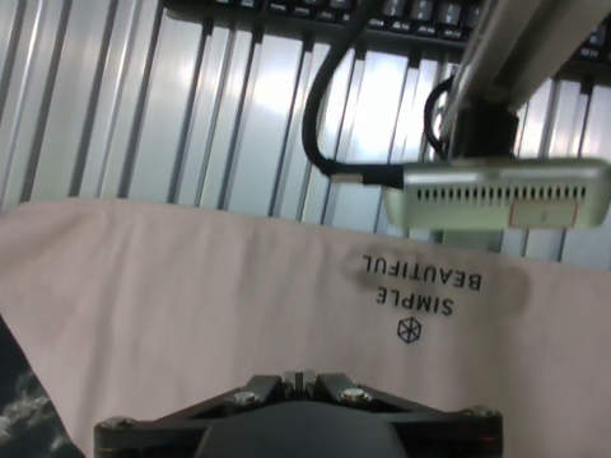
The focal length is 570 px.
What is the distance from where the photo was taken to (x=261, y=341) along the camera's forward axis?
0.419 meters

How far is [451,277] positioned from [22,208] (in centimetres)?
31.8

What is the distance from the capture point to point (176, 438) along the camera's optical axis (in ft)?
0.368

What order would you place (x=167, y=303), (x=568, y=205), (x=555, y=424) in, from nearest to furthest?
(x=568, y=205) → (x=555, y=424) → (x=167, y=303)

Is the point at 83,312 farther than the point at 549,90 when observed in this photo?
Yes

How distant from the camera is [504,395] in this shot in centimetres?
39.1

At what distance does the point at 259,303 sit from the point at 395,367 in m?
0.107

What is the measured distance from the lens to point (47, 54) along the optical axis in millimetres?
460

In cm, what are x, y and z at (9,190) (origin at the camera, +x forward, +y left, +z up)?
(45.9, 23.4, 3.1)

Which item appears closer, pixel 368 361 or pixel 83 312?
pixel 368 361

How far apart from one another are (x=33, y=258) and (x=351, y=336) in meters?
0.248

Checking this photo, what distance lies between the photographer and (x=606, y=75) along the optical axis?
15.15 inches

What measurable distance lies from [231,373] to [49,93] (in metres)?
0.263

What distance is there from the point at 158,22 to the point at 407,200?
1.019ft

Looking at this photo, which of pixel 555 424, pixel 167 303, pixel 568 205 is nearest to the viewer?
pixel 568 205

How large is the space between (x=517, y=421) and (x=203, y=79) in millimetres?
334

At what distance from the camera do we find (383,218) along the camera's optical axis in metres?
0.415

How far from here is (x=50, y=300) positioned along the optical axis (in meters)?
0.443

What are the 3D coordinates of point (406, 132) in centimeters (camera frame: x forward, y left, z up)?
(41.5, -7.3, 7.0)

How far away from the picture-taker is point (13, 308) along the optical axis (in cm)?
44.8

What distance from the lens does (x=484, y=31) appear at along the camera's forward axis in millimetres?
215

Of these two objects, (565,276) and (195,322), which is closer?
(565,276)

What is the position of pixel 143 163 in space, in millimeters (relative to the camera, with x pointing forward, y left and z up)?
(444, 125, 51)
